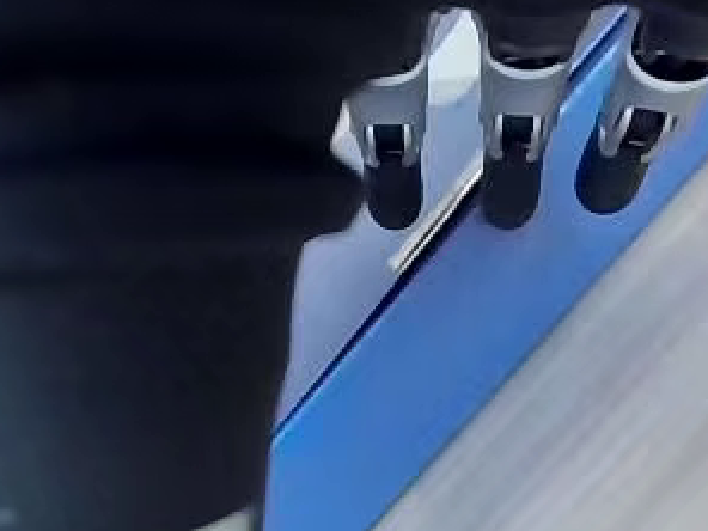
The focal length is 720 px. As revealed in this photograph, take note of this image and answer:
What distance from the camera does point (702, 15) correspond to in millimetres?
84

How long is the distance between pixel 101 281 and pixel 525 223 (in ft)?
0.481

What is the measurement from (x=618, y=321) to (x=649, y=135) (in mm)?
79

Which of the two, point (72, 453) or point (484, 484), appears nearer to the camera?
point (72, 453)

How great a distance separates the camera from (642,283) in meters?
0.203

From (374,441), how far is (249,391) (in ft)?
0.462

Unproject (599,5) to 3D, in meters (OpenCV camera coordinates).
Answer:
(0.025, -0.026, 0.077)

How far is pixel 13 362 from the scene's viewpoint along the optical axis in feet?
0.177

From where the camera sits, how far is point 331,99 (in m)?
0.059

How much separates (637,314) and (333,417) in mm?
89

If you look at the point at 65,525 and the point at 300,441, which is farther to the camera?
the point at 300,441

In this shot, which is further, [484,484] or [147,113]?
[484,484]

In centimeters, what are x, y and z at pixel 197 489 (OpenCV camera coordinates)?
(-1.4, 1.9, 6.1)

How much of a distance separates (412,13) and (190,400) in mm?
38

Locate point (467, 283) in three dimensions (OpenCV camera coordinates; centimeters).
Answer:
(3.0, 0.5, 19.1)

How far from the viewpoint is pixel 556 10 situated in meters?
0.076

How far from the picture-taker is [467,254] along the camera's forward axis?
189mm

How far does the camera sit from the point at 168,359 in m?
0.058

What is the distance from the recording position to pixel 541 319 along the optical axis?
0.663ft

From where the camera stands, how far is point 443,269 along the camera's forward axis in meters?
0.188
